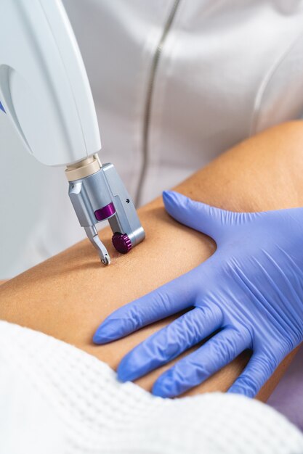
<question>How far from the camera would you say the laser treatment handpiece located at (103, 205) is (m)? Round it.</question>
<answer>Around 0.50m</answer>
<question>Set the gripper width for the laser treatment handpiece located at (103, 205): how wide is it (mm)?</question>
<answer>Around 37mm</answer>
